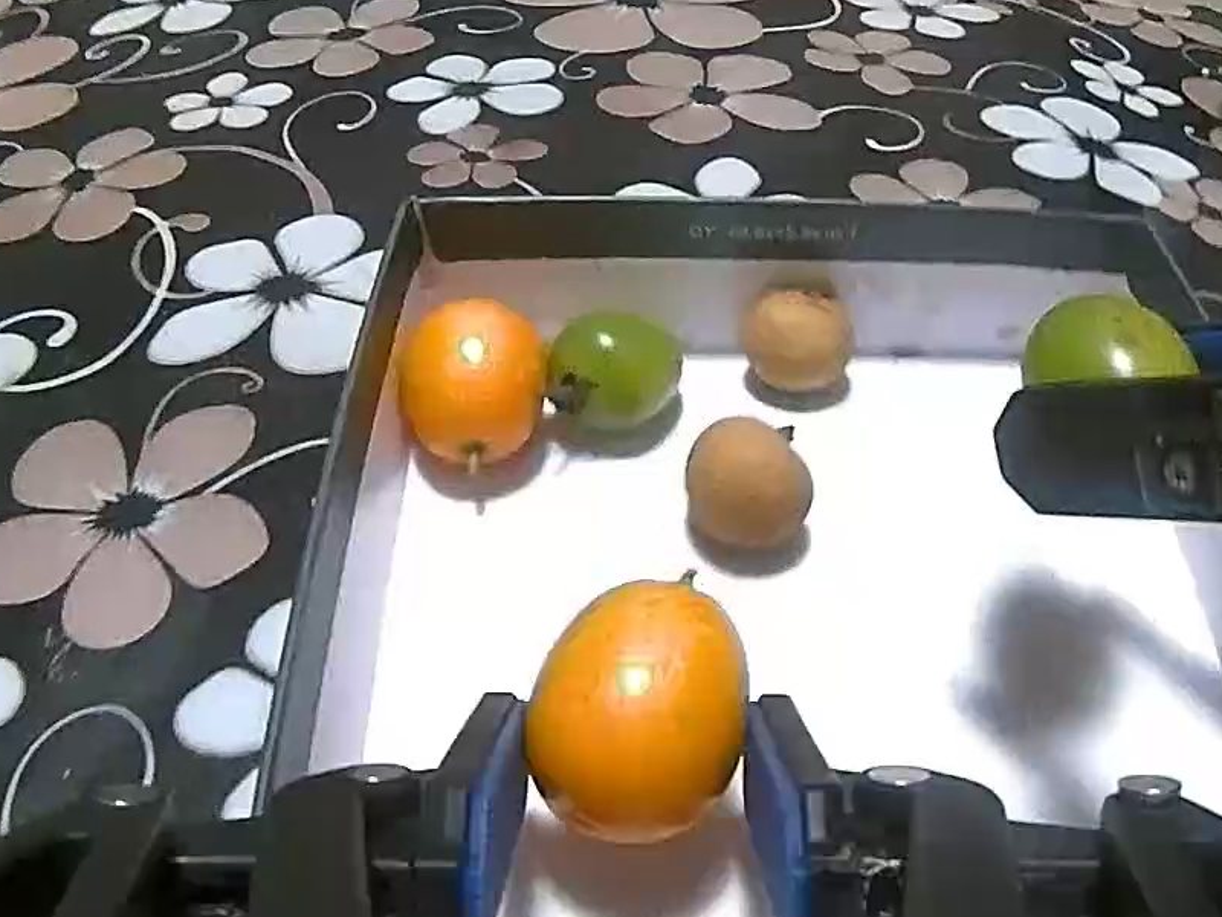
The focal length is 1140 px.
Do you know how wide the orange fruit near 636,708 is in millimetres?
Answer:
The span of the orange fruit near 636,708 from edge to edge is 28 millimeters.
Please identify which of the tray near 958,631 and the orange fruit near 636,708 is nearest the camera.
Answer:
Of the tray near 958,631 and the orange fruit near 636,708, nearest the camera position is the orange fruit.
